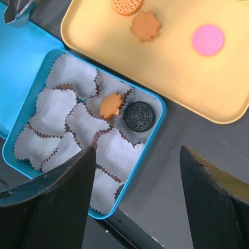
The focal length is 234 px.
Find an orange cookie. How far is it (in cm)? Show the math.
Location: (110, 105)
Endpoints: (105, 119), (115, 92)
Apparent size = √((115 - 105)² + (119 - 92)²) = 29 px
Actual size ≈ 4.3 cm
Depth = focal length · actual size / apparent size = 234 · 4.3 / 29 = 34.7 cm
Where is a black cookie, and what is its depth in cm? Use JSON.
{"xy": [140, 116], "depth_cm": 34.6}
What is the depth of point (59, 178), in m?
0.090
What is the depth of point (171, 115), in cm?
35.1
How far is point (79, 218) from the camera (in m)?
0.110
